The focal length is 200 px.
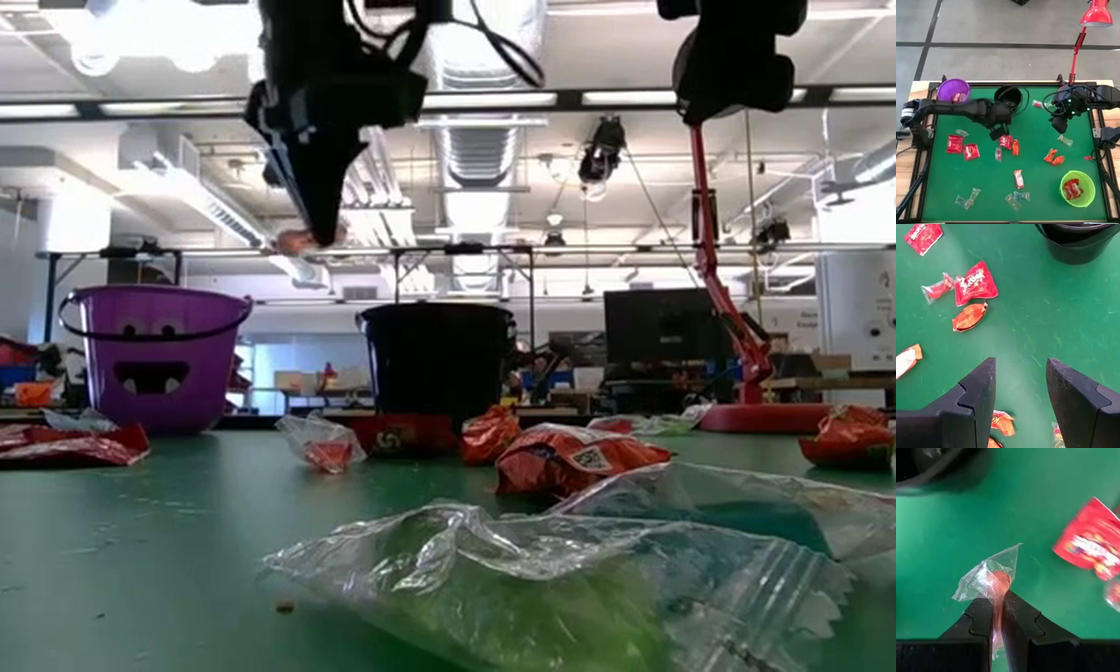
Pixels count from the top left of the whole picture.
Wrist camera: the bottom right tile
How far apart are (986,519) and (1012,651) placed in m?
0.198

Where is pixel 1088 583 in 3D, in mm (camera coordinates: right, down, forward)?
(90, 27, 246)

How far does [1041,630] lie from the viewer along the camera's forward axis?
6.5cm

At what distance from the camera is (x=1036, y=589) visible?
255mm

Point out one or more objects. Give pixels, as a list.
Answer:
- orange-red sweet (991, 580)

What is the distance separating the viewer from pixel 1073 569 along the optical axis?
246 millimetres

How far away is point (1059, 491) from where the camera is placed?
0.239 meters

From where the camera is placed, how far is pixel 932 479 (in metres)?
0.142

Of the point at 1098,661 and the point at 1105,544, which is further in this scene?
the point at 1105,544

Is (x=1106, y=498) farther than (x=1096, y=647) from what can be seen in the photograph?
Yes

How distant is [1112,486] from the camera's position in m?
0.232

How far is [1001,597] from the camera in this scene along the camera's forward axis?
0.308ft

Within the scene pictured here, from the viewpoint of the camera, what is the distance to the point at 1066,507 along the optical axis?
0.240 metres

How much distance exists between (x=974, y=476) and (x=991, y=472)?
0.022 meters

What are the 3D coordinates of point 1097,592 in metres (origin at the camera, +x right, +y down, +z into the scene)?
(0.101, 0.037, 0.246)

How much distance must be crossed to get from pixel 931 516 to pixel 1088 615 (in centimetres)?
23.3

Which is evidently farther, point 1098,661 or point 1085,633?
point 1085,633

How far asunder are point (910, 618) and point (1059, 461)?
0.288m
